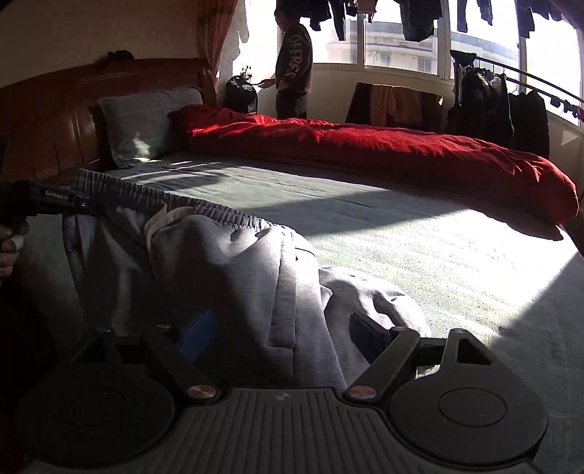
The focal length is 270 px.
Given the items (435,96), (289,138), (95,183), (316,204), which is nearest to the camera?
(95,183)

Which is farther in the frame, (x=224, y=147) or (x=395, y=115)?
(x=395, y=115)

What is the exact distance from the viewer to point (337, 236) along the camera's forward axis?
46.9 cm

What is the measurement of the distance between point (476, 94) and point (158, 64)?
1791 millimetres

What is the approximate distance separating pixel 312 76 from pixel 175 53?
141.7cm

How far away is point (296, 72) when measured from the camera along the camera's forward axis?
147.4 centimetres

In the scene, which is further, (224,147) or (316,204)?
(224,147)

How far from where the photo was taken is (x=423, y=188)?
717mm

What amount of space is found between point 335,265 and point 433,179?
0.549 meters

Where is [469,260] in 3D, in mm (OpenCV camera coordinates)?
(330, 16, 397)

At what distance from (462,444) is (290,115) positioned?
1.903m

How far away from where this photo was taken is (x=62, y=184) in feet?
2.891

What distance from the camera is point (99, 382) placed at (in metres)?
0.051

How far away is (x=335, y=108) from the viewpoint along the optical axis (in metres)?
2.213

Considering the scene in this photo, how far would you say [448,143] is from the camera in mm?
789

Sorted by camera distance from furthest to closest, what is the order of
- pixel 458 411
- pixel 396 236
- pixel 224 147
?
pixel 224 147 > pixel 396 236 > pixel 458 411

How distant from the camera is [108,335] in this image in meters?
0.076

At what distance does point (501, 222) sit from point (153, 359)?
30.33 inches

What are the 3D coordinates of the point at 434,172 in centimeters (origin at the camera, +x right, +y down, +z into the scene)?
(45.8, -23.7, 70.5)

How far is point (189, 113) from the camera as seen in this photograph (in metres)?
1.186

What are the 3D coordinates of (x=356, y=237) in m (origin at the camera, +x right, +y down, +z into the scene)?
(0.130, -0.023, 0.465)

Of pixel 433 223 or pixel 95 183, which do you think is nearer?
pixel 95 183

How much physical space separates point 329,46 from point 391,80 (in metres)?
0.675
